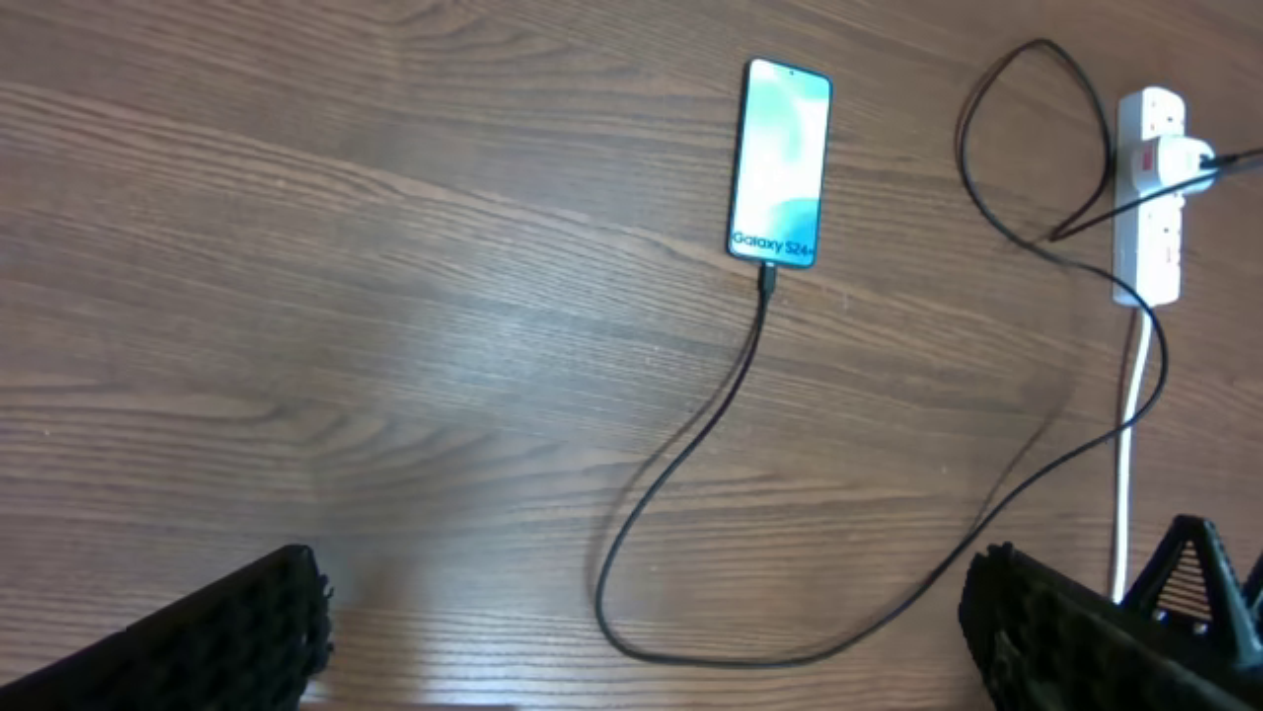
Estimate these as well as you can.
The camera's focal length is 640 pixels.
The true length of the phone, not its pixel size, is 154 mm.
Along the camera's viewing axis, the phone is 497 mm out.
